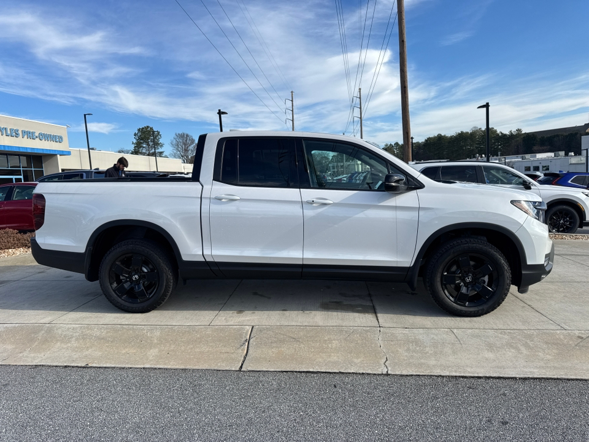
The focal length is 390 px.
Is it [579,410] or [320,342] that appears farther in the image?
[320,342]

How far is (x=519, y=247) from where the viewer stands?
3816 millimetres

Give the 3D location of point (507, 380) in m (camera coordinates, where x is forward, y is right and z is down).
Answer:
(2.90, 1.60, 1.20)

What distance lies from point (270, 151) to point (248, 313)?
177 cm

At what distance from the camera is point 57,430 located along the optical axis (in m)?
2.43

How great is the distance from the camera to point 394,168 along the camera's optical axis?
3957 millimetres

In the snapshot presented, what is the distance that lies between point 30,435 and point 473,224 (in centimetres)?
391

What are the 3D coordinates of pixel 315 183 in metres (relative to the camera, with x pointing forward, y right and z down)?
(3.95, 0.22, -0.38)

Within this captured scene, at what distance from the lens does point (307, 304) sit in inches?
177

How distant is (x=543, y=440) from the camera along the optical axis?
7.48ft

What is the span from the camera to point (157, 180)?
13.7ft

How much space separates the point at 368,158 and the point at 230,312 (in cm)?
225

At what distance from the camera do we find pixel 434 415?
252cm

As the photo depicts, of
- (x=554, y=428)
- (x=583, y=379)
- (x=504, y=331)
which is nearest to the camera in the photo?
(x=554, y=428)

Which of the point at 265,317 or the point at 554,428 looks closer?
the point at 554,428

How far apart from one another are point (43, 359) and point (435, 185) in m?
3.94

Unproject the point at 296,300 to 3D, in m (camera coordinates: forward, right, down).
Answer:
(4.62, 0.02, 0.95)

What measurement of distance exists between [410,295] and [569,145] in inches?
3577

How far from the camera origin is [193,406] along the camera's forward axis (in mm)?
2648

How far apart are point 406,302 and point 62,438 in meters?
3.53

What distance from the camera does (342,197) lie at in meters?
3.84

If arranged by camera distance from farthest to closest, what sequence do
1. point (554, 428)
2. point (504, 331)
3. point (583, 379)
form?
point (504, 331), point (583, 379), point (554, 428)
